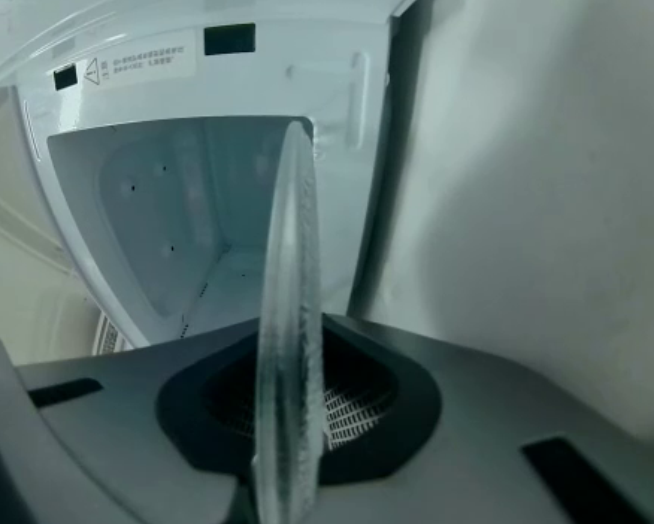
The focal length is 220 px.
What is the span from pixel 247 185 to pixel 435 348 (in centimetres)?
35.7

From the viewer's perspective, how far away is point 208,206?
35.0cm

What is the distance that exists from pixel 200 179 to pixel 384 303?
33.0 cm

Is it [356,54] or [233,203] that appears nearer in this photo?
[356,54]

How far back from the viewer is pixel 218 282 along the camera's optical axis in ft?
1.184

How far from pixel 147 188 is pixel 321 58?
0.832 feet

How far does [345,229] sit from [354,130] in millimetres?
49

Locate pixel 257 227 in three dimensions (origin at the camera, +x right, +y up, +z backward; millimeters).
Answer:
(-130, 62, -406)

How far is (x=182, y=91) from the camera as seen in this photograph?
0.064 m

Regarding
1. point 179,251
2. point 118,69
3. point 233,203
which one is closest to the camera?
point 118,69

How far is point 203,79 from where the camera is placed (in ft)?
0.205

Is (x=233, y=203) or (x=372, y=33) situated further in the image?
(x=233, y=203)

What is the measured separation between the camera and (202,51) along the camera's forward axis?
0.054 m

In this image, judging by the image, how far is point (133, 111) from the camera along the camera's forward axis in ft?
0.214

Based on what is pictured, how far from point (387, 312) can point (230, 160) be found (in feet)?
1.059

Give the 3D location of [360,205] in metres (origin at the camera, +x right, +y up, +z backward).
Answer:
(0.017, 0.027, -0.106)

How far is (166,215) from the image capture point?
10.07 inches

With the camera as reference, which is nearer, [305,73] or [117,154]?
[305,73]

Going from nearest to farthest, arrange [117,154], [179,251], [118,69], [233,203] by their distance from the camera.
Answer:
[118,69]
[117,154]
[179,251]
[233,203]

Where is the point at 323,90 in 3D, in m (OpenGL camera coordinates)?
(0.000, 0.065, -0.071)

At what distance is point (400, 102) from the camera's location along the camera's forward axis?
9.4 cm

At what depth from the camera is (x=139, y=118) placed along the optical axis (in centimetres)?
6.8
